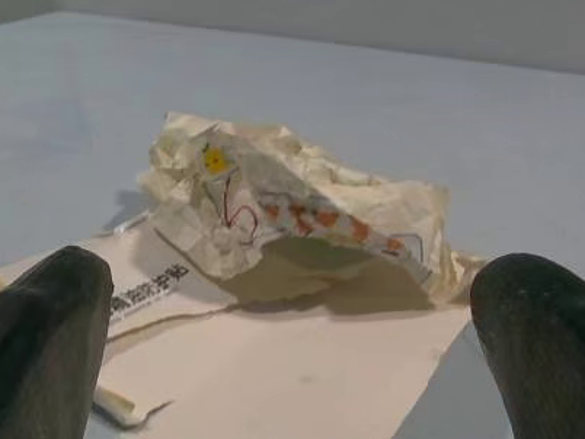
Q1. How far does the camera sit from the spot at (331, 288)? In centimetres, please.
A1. 22.6

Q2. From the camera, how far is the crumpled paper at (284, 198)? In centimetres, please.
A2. 20.2

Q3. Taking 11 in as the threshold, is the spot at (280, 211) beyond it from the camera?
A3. nope

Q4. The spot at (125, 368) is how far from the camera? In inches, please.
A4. 7.5

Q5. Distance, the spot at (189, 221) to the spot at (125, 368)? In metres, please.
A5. 0.076

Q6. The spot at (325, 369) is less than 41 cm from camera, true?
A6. yep

